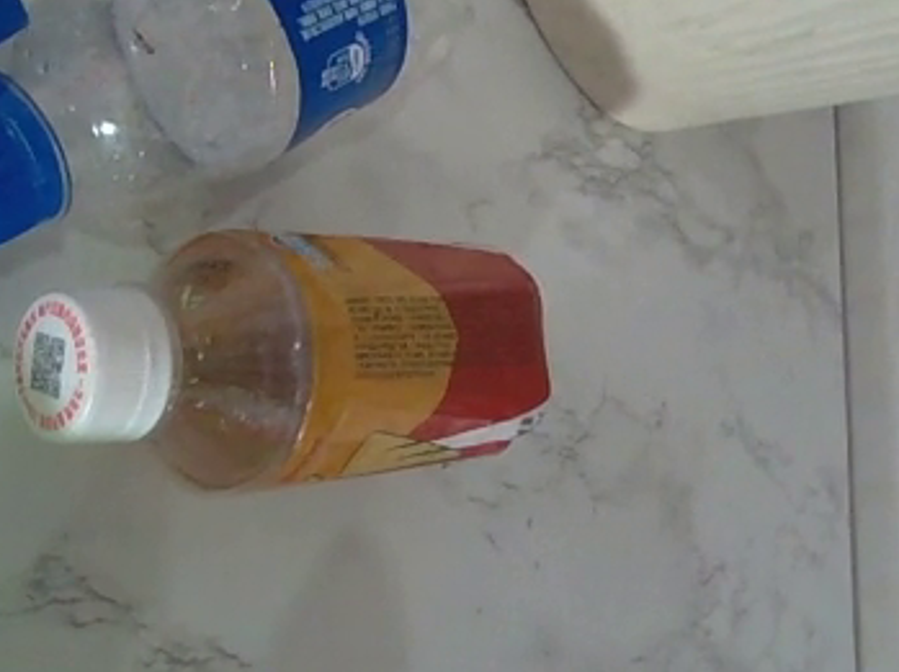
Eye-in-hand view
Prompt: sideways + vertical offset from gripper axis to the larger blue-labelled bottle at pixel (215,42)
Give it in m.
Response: 0.048 meters left and 0.014 meters up

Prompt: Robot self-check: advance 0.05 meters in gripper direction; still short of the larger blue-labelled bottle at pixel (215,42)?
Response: yep

